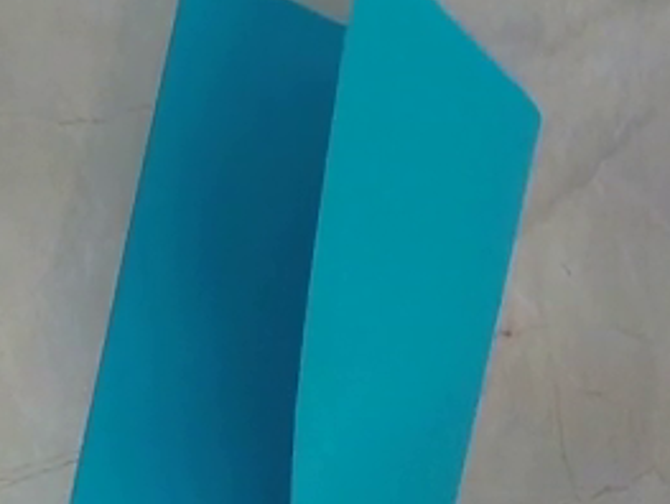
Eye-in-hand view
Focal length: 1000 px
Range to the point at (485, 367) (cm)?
~22.5 cm

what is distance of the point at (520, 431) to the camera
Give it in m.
~0.238 m

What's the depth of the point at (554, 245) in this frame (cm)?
~23.8 cm

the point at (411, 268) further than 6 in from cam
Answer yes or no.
yes

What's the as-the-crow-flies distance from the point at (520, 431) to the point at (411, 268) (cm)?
~5.9 cm

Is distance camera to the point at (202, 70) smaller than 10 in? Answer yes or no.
yes

